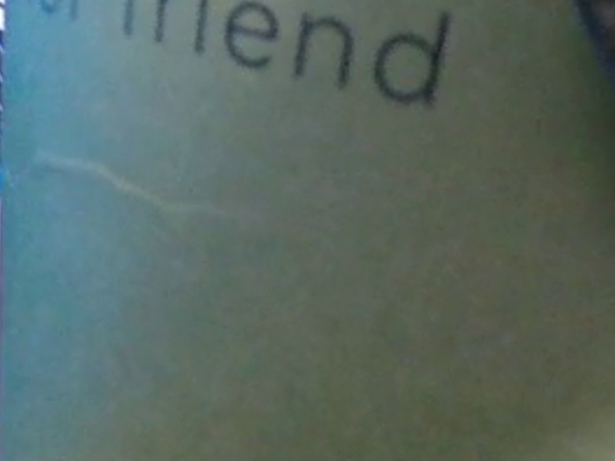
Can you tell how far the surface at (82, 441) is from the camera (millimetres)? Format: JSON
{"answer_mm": 57}
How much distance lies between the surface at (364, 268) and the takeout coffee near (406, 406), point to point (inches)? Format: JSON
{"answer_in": 0.3}
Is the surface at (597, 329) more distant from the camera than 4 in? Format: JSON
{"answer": false}
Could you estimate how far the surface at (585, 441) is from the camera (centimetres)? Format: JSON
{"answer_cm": 4.5}
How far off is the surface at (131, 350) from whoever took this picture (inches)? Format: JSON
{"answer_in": 2.1}
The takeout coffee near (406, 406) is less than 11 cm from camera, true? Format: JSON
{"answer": true}
